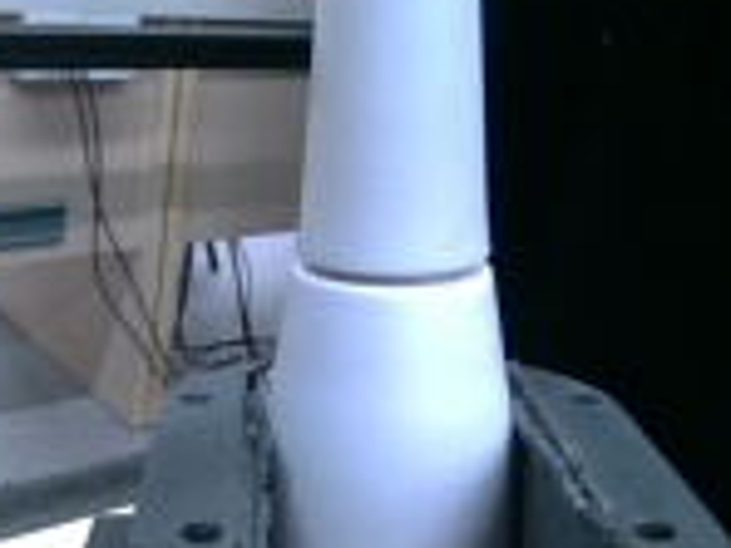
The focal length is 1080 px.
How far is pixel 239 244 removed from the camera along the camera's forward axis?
2011mm

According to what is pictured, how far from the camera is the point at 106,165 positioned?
1.522 meters

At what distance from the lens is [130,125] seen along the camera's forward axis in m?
1.524

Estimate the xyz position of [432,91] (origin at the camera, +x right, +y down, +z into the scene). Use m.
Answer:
(0.005, -0.014, 0.089)

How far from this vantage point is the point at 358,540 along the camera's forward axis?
89 millimetres

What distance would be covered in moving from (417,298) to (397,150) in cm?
1.2

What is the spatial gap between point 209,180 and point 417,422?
157.6 centimetres

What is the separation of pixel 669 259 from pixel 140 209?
38.96 inches

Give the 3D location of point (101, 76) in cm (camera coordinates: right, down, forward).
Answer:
(-35.8, -26.3, 145.2)

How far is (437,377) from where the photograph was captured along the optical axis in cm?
8.9

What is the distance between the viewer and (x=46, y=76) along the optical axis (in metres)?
1.408

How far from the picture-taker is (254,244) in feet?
6.712

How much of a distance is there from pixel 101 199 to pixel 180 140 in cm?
14.3

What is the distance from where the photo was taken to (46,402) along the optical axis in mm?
1744

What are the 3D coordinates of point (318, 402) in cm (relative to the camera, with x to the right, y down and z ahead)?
(-0.4, 1.1, 8.9)

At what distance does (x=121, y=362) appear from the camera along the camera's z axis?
1722 mm

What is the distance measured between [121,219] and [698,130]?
1010 millimetres
